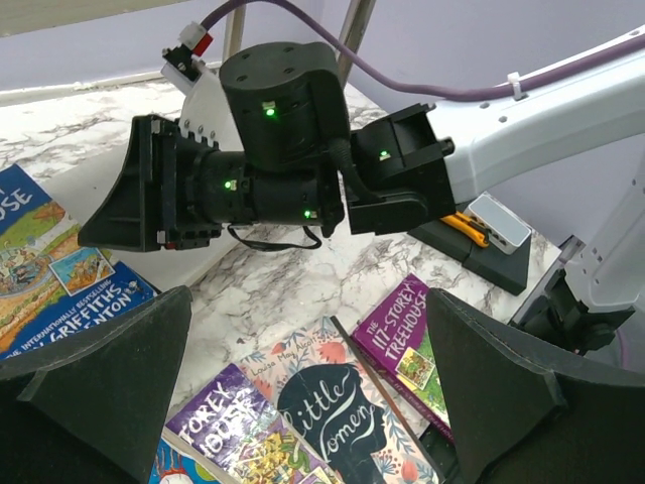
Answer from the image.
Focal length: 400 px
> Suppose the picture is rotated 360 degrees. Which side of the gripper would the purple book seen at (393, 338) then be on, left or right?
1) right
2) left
1
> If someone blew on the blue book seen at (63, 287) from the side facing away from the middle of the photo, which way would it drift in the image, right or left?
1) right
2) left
1
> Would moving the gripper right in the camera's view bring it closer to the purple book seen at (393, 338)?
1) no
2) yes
2
